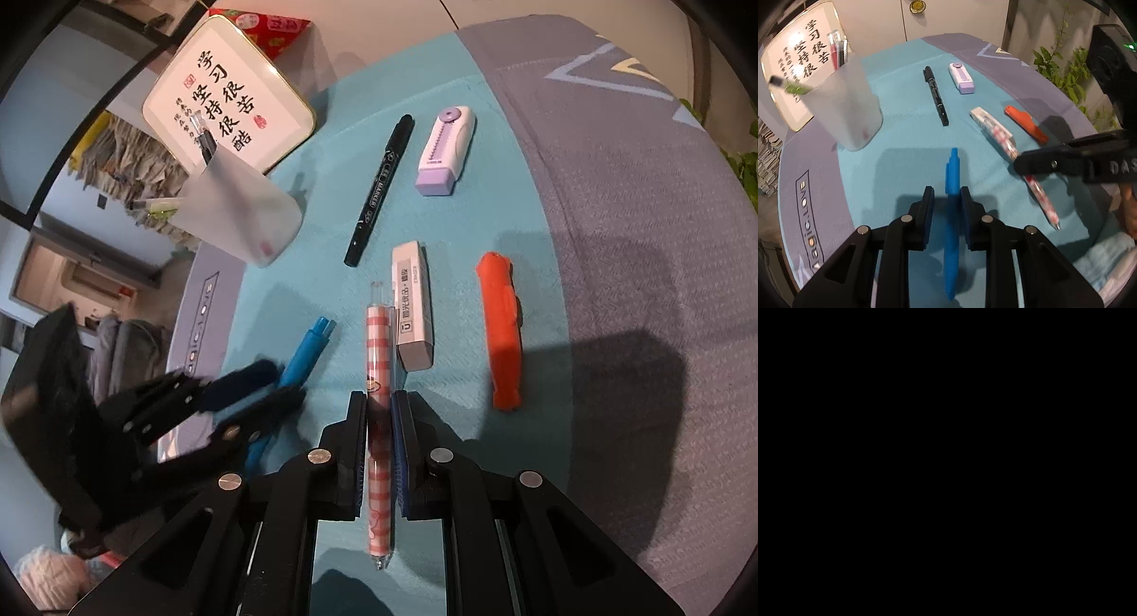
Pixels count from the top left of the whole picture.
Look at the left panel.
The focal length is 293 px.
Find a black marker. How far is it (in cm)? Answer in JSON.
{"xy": [379, 190], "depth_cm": 17.9}
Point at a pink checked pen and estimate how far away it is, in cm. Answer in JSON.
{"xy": [379, 360], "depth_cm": 12.5}
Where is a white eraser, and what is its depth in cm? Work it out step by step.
Pixel: (412, 308)
Edges: (395, 308), (430, 305)
Span in pixels = sqrt((430 - 395)**2 + (308 - 305)**2) = 35 px
True span ~ 1.7 cm
Depth = focal length * true span / span in pixels = 293 * 1.7 / 35 = 14.2 cm
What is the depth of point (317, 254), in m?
0.202
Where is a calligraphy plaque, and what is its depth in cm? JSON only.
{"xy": [227, 95], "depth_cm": 24.0}
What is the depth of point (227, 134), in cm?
27.8
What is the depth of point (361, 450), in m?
0.085
